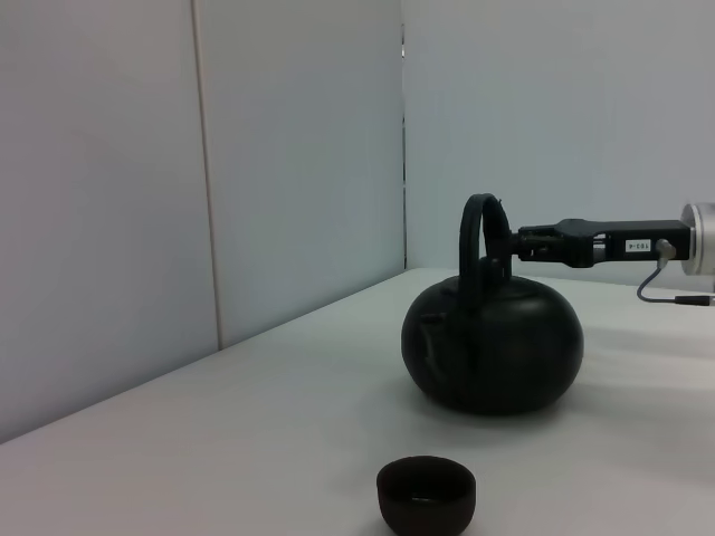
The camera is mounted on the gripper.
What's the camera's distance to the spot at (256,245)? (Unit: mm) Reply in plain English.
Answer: The distance from the camera to the spot at (256,245) is 698 mm.
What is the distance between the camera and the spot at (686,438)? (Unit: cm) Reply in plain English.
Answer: The camera sees the spot at (686,438) at a depth of 44.8 cm.
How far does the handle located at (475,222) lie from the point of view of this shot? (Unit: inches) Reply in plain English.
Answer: The handle located at (475,222) appears at a camera distance of 18.8 in.
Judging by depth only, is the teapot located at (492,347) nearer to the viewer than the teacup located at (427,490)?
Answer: No
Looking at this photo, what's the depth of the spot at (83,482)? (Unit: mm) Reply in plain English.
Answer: The depth of the spot at (83,482) is 426 mm.
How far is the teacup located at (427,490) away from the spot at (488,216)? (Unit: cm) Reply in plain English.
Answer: The spot at (488,216) lies at a distance from the teacup located at (427,490) of about 22.4 cm.
